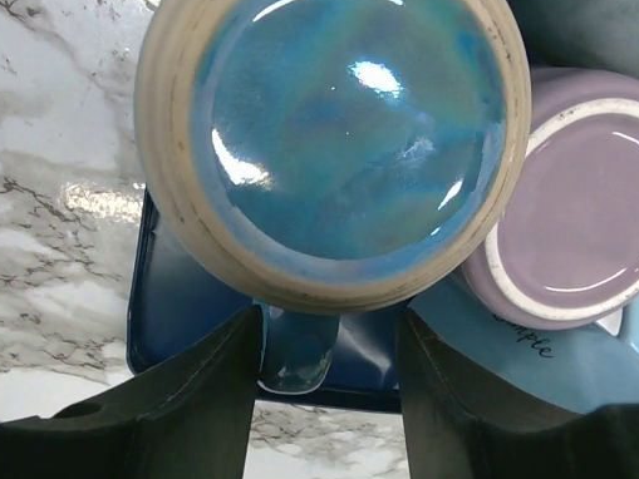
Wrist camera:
Q1. Work out how far the spot at pixel [23, 301] is from the camera's viewpoint.
Options: 21.9 cm | 38.7 cm
A1. 21.9 cm

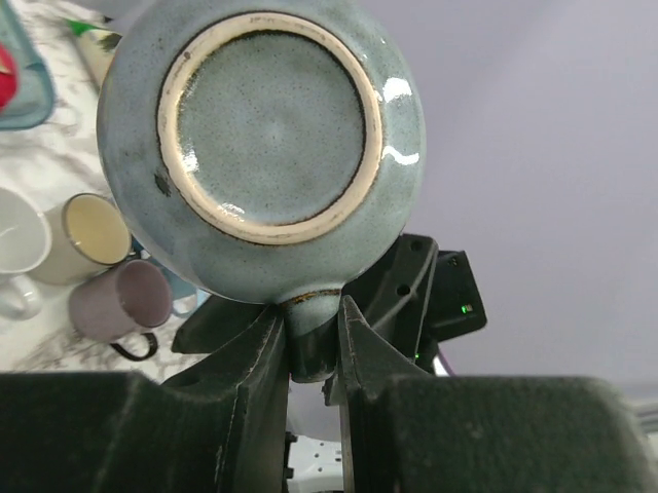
Q2. Work out how far the spot at pixel [258, 43] is from the camera's viewpoint.
Options: 8.7 cm | 4.6 cm
A2. 8.7 cm

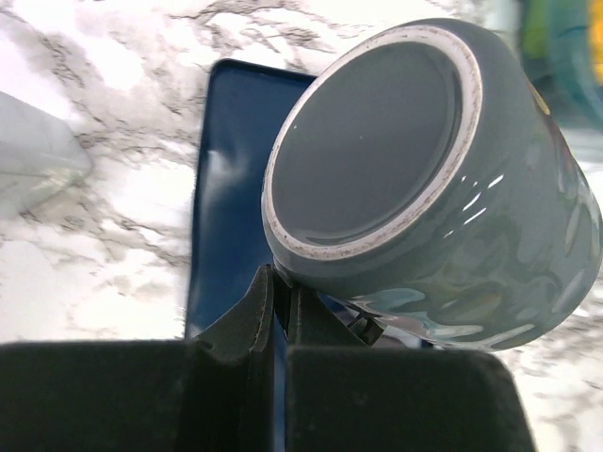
Q3. Work out how far the spot at pixel [403, 170] is from the camera's viewpoint.
Options: 14.7 cm | 9.7 cm
A3. 9.7 cm

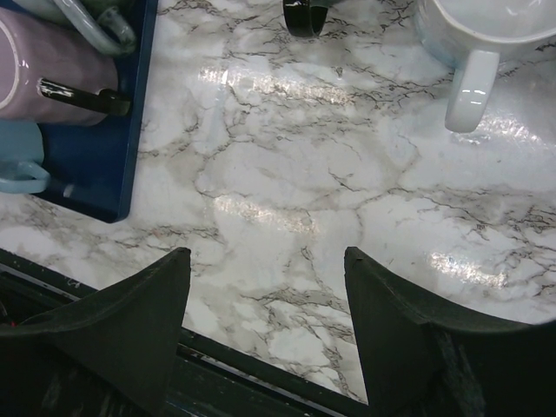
Q4. Work out how far the spot at pixel [232, 50] is from the camera's viewpoint.
Options: 16.6 cm | 28.5 cm | 83.8 cm | 48.9 cm
A4. 28.5 cm

